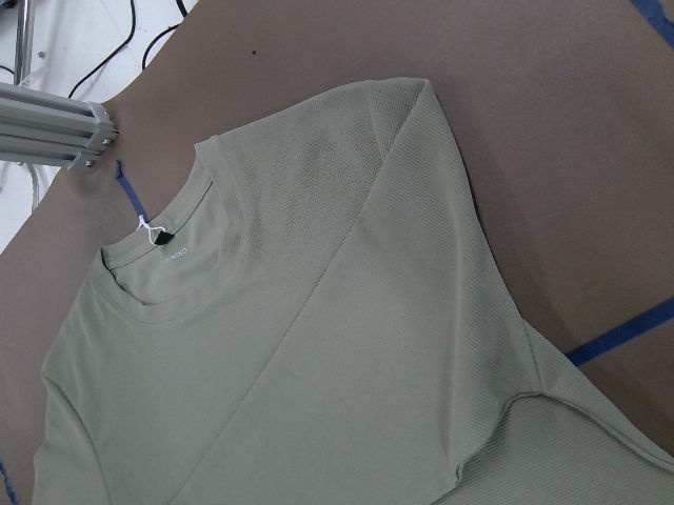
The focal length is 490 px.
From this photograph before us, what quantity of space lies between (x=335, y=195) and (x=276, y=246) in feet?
0.221

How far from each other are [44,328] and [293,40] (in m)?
0.426

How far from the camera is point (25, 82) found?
67.4cm

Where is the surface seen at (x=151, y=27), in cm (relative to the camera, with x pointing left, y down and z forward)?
(22.9, -27.4, 59.6)

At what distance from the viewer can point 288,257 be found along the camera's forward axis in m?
0.392

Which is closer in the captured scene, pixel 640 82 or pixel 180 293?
pixel 640 82

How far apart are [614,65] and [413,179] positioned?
0.442 feet

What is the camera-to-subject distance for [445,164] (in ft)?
1.065

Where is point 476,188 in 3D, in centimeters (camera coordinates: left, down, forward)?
(-9.1, -4.1, 32.2)

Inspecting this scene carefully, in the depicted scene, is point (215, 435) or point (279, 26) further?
point (215, 435)

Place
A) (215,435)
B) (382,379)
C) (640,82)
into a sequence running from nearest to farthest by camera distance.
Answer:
(640,82) < (382,379) < (215,435)

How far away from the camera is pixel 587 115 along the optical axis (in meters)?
0.290

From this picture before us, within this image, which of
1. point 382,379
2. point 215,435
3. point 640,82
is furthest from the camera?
point 215,435

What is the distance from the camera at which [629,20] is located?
0.277 meters

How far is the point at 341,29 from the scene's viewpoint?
36.3cm

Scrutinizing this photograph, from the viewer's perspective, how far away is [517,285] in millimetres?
313

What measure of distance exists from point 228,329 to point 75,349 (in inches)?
8.55

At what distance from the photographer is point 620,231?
0.284 m

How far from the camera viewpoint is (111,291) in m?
0.494

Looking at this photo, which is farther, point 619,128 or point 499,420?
point 499,420

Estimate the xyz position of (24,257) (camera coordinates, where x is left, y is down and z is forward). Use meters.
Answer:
(0.363, 0.007, 0.563)

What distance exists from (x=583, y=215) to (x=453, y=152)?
0.089 m

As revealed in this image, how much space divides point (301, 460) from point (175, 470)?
5.83 inches
